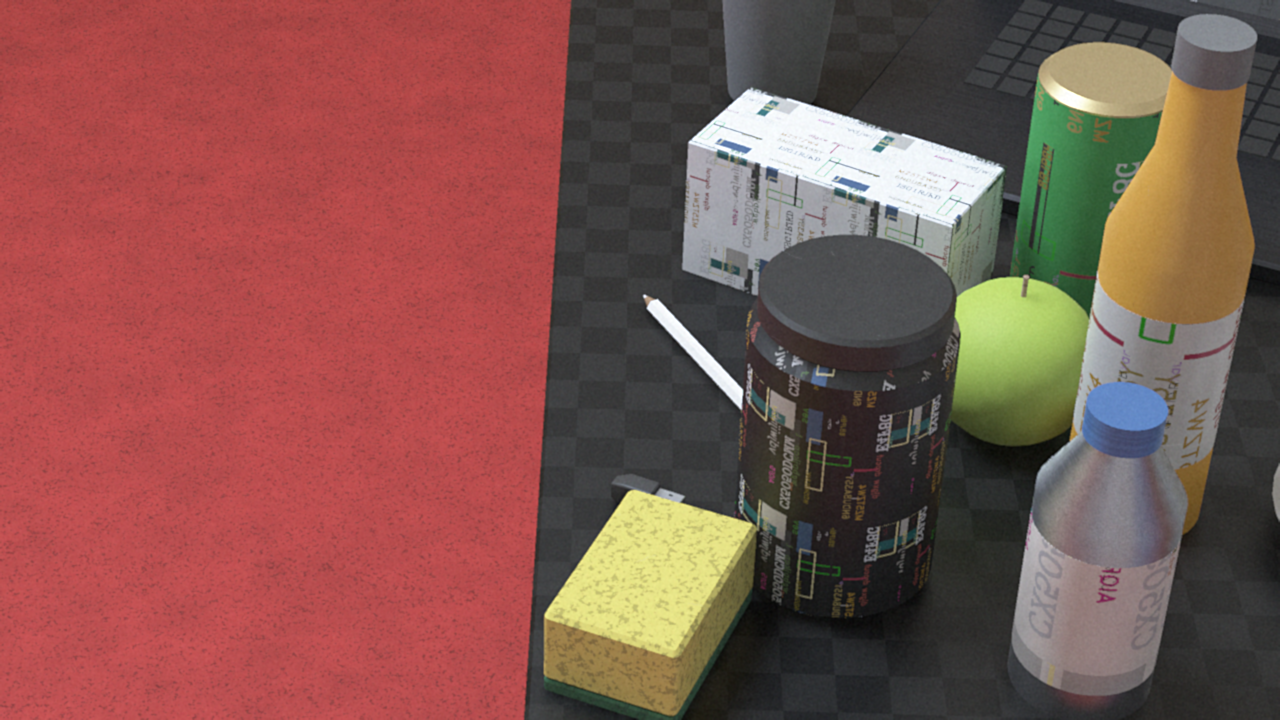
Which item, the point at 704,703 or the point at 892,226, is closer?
the point at 704,703

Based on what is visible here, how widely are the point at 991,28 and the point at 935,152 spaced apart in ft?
0.85

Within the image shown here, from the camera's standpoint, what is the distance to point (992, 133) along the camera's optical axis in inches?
52.19

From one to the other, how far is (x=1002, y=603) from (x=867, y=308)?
15.6cm

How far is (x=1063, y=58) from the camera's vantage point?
116.6cm

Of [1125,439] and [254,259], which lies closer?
[1125,439]

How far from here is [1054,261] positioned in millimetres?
1185

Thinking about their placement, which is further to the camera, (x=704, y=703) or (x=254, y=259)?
(x=254, y=259)

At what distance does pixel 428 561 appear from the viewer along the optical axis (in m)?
2.40

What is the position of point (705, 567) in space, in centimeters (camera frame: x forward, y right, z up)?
(98.8, 2.6, -8.2)

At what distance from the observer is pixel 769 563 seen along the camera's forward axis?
101.6 cm

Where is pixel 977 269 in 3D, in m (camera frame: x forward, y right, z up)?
(1.190, 0.161, 0.043)

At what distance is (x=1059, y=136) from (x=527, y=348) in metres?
1.57

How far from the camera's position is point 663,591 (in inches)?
38.41

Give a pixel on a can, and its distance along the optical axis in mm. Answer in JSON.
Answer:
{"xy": [1084, 158], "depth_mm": 1148}

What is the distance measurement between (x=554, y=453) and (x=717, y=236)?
0.526 ft

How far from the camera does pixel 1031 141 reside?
1.18 metres

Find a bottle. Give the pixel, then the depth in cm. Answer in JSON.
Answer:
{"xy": [1099, 562], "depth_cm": 93.3}

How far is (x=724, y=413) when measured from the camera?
44.79 inches
